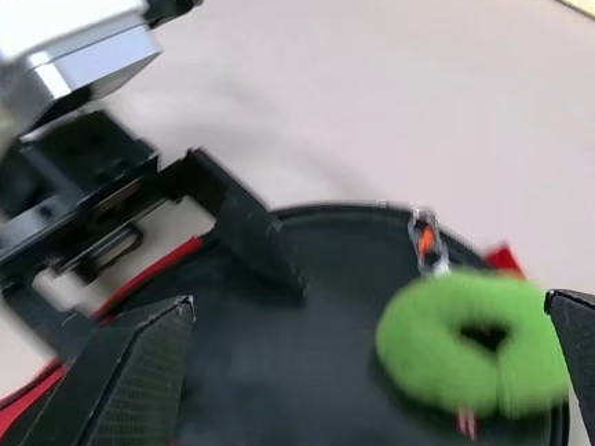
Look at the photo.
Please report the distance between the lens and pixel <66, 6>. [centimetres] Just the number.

15.3

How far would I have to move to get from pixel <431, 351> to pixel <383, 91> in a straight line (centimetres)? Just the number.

20.0

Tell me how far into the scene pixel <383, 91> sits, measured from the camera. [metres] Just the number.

0.343

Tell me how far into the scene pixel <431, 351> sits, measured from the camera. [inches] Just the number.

7.4

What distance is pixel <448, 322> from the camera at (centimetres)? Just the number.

19.4

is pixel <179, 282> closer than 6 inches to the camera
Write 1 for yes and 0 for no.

0

